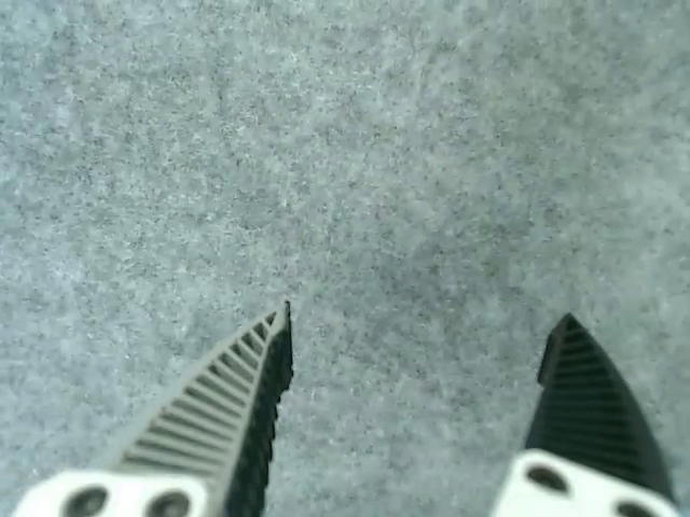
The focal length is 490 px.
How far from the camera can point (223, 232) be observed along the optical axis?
0.166m

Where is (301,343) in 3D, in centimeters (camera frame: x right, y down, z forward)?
(-1.5, 2.8, 16.9)

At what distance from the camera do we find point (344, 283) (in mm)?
167

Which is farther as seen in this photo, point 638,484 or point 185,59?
point 185,59

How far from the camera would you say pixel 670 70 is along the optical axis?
16.2 centimetres

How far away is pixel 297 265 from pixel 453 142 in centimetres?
6.7

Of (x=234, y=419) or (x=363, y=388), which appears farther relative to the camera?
(x=363, y=388)

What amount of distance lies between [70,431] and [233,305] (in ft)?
0.242

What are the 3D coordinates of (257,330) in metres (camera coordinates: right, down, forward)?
(-0.021, 0.016, 0.117)

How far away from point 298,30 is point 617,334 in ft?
0.487

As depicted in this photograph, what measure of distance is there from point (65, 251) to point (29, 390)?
51mm

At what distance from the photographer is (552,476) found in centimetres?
7.4

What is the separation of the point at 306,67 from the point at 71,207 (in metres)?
0.092

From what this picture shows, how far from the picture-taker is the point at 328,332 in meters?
0.168

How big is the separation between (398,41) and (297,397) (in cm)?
12.5

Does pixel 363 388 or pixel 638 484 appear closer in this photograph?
pixel 638 484

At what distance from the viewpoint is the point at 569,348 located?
11.2 cm

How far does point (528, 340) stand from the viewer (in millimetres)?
168

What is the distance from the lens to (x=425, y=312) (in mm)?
167

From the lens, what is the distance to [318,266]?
6.55 inches

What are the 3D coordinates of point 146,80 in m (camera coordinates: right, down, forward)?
(-0.066, -0.061, 0.162)
